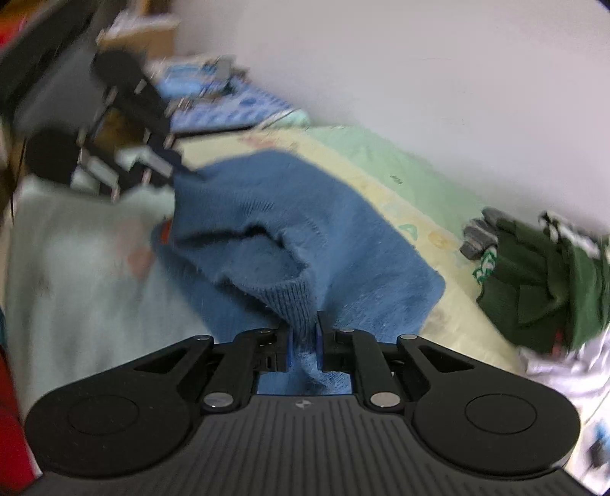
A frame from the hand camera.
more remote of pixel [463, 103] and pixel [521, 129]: pixel [463, 103]
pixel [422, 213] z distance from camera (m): 0.428
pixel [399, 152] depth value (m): 0.614
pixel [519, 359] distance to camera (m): 0.238
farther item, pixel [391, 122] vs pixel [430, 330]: pixel [391, 122]
